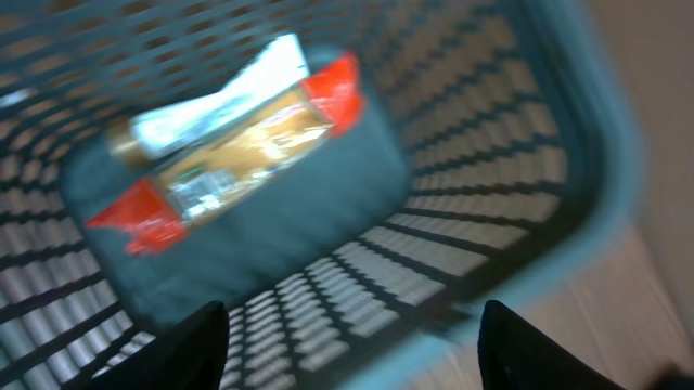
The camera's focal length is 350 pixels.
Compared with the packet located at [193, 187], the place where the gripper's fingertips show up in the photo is lower.
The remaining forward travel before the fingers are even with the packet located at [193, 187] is 25 centimetres.
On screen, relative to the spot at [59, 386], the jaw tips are higher.
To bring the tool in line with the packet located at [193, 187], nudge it left.
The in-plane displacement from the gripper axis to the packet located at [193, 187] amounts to 15 centimetres left and 7 centimetres down.
